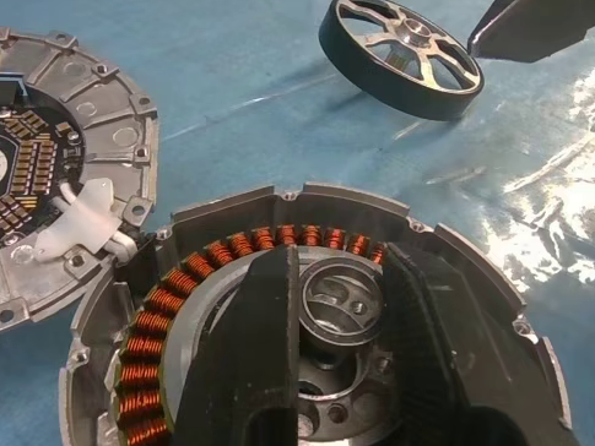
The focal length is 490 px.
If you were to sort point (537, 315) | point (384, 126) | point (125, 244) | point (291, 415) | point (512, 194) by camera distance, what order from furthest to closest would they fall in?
point (384, 126) > point (512, 194) > point (537, 315) > point (125, 244) > point (291, 415)

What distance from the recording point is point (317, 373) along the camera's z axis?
0.312 feet

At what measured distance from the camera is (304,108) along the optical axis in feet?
0.757

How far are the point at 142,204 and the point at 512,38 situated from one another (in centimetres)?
12.4

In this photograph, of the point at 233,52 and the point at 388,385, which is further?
the point at 233,52

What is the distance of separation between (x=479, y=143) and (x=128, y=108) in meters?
0.155

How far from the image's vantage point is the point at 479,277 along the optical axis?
114 mm

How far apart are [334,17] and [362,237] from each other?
0.131m

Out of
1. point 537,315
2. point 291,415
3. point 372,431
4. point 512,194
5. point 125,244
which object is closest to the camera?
point 291,415

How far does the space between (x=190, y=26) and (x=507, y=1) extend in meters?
0.208

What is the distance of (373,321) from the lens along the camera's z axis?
0.097 meters

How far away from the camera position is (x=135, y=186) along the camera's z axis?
12.0cm

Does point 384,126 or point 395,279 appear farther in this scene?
point 384,126

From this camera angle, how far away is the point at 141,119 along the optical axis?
131mm

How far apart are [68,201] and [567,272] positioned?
15.5 cm

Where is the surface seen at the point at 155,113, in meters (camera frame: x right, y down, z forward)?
(-0.040, -0.031, 0.133)

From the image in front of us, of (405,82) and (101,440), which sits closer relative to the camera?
(101,440)

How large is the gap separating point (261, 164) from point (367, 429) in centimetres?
12.7

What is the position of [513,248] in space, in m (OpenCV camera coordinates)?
(0.075, 0.009, 0.169)

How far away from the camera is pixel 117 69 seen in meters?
0.138

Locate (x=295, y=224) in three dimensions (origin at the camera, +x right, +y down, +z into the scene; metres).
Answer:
(-0.001, 0.000, 0.135)

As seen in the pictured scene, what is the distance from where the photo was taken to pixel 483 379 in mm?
62

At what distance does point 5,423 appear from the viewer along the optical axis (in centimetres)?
11.2
